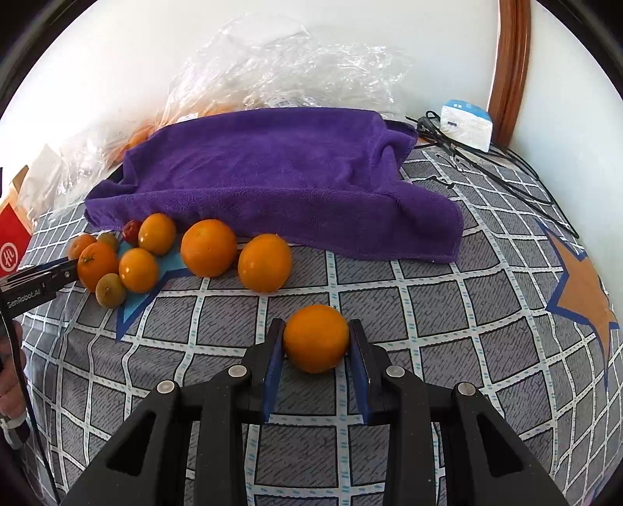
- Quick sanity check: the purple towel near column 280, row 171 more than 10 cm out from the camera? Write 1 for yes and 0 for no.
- 1
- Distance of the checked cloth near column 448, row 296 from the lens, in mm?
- around 134 mm
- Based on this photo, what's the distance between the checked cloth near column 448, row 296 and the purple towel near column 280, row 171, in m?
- around 0.181 m
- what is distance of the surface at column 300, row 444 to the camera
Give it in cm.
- around 9.0 cm
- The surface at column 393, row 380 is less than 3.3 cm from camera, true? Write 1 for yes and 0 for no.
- 0
